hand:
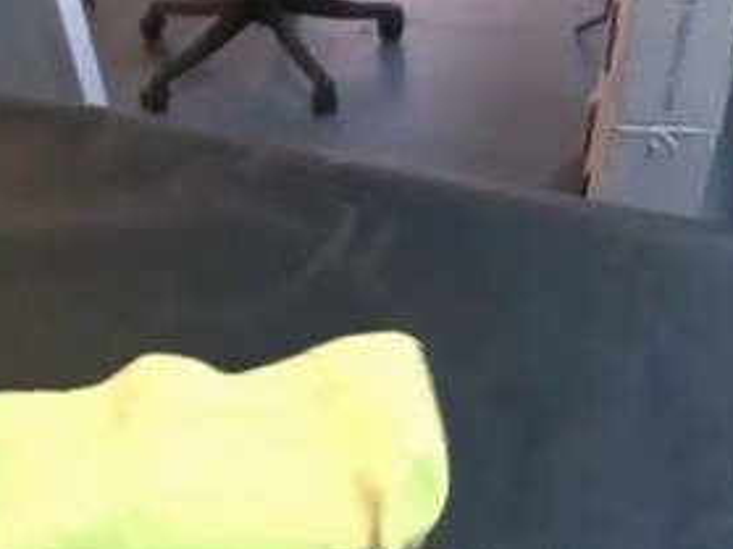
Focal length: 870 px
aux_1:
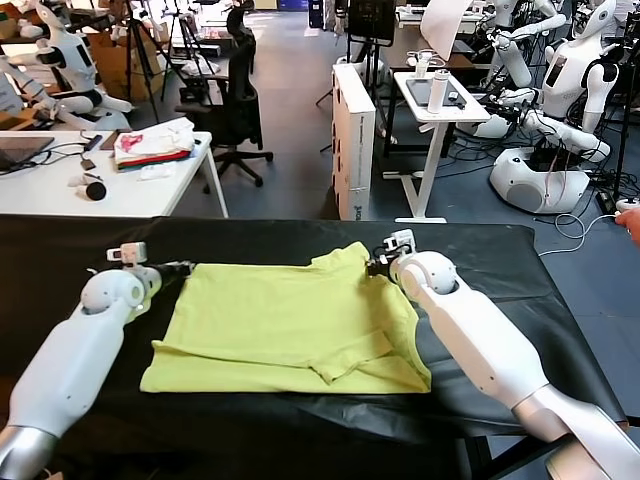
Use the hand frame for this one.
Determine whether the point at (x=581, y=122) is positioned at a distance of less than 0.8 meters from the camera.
No.
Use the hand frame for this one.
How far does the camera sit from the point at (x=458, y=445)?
0.252 meters.
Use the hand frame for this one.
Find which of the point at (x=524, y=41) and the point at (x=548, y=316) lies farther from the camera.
The point at (x=524, y=41).
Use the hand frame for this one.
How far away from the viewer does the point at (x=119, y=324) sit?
0.296 meters.
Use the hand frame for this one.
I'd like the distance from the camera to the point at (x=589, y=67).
1.996 meters.
